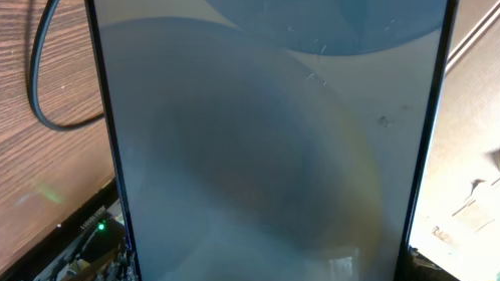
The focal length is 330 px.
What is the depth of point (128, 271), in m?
0.086
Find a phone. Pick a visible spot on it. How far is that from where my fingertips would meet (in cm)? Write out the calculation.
Where the fingertips would meet: at (267, 263), depth ~ 9.5 cm
Phone: at (271, 63), depth ~ 7.1 cm
Ahead = object depth - fingertip depth = 7.1 - 9.5 = -2.4 cm
Right of the fingertips ~ 0.1 cm
Down from the fingertips ~ -5.2 cm
Total distance = sqrt(ahead**2 + right**2 + down**2) = sqrt((-2.4)**2 + 0.1**2 + (-5.2)**2) = 5.7 cm
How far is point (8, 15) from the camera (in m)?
0.173
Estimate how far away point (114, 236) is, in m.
0.424
